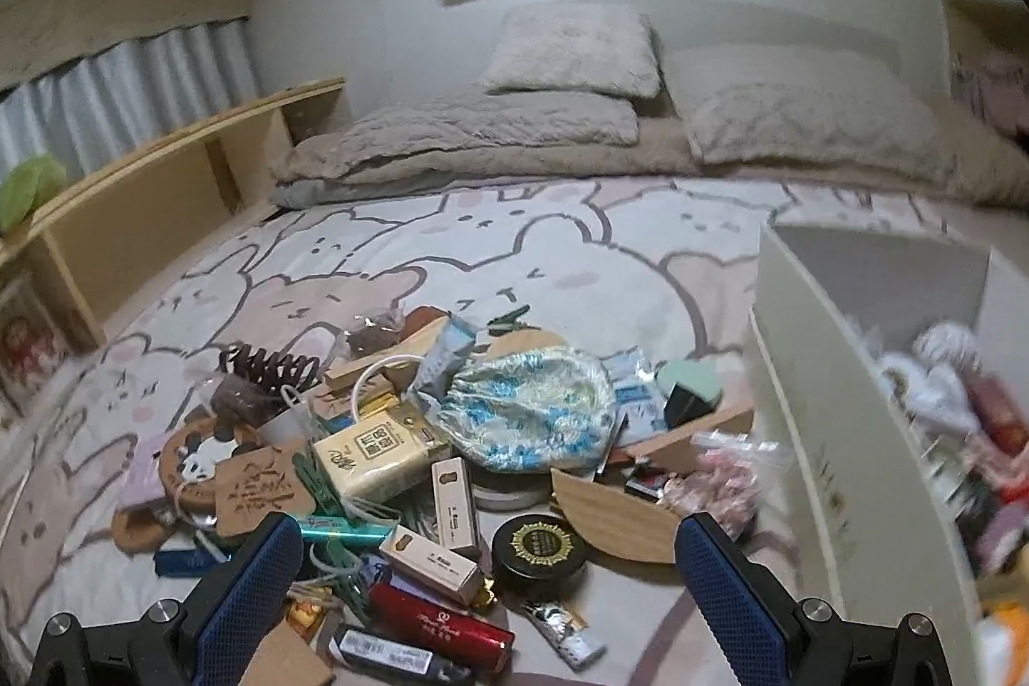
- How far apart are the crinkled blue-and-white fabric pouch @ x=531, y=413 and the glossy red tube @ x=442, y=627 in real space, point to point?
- 13.2 cm
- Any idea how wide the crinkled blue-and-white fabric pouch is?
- 11.5 cm
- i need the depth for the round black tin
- 21.0 cm
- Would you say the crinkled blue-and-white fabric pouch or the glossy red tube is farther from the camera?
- the crinkled blue-and-white fabric pouch
